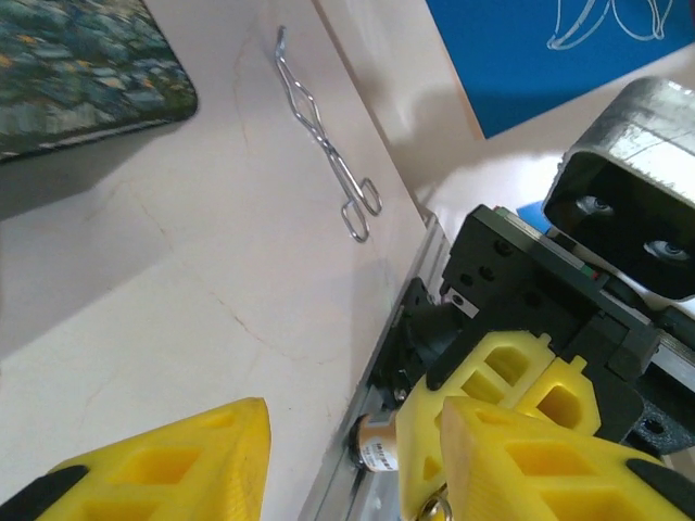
In terms of distance to the camera, which is greater: pixel <439, 482> or pixel <307, 300>?
Farther: pixel <307, 300>
In terms of distance from the camera, does pixel <243, 54> exceed pixel <478, 379>? Answer yes or no.
yes
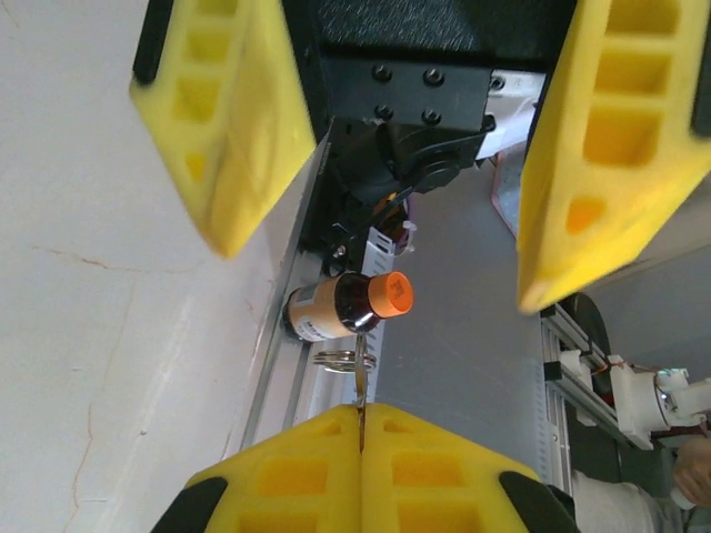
In terms of distance to the camera, which is greater: pixel <277, 481> or pixel <74, 278>?
Farther: pixel <74, 278>
In terms of distance from the camera, does pixel <627, 301> exceed pixel <37, 34>? Answer yes or no.
yes
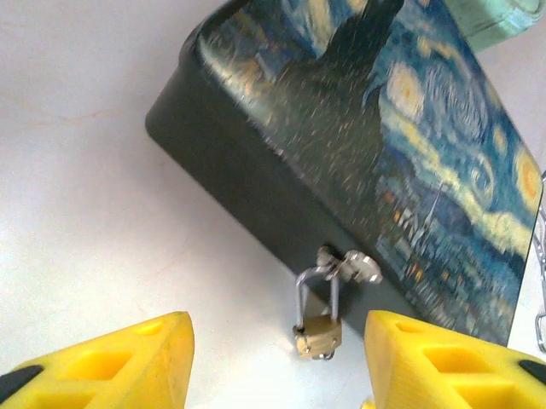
In terms of distance to the camera, which is greater: pixel <185, 199> or pixel <385, 148>?
Farther: pixel <185, 199>
In terms of distance from the camera, does pixel <95, 138> exceed pixel <263, 70>? Answer yes or no.
yes
